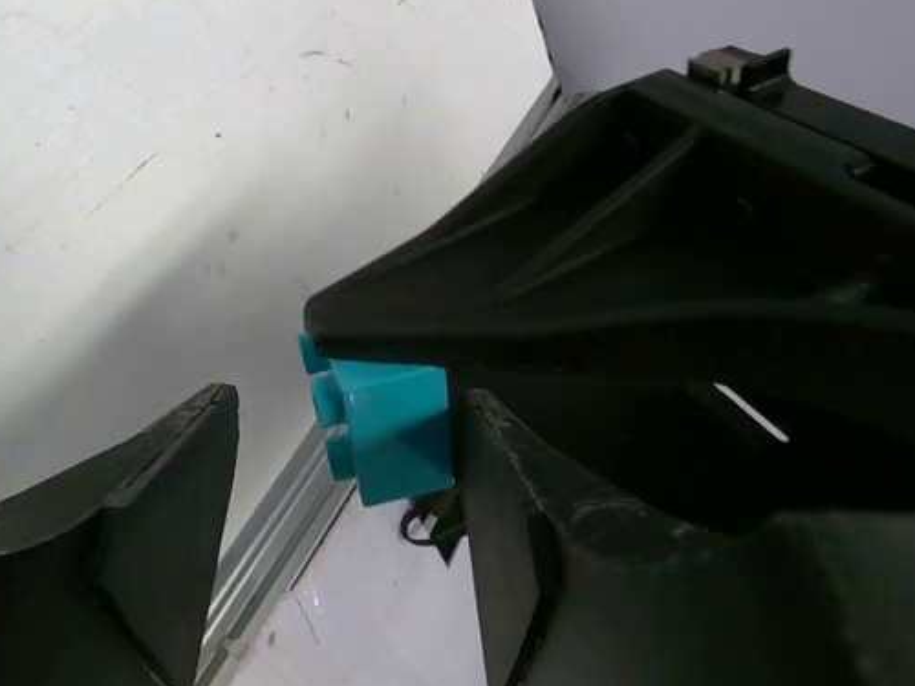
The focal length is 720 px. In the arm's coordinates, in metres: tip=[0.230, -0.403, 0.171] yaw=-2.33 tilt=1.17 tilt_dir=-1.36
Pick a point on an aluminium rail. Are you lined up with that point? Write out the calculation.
Aluminium rail: pixel (258, 514)
Going straight down, the gripper lands at: (346, 400)
Offset right in the image ≈ 0.123 m (measured parallel to the ground, though from here the point appears left of the landing spot)
Offset up in the image ≈ -0.080 m
Image right, in the arm's axes = (cos(yaw), sin(yaw)) = (cos(-2.33), sin(-2.33)) = (-0.688, -0.725)
Image up, in the arm's axes = (-sin(yaw), cos(yaw)) = (0.725, -0.688)
Move = offset right × image right + offset up × image up = 0.123 × (-0.688, -0.725) + (-0.080) × (0.725, -0.688) = (-0.143, -0.034) m
Target = tip + move = (0.230, -0.403) + (-0.143, -0.034) = (0.087, -0.437) m
Length of the move = √((-0.143)² + (-0.034)²) = 0.147 m
Lined up (within 0.02 m)? 0.147 ≥ 0.02, so no
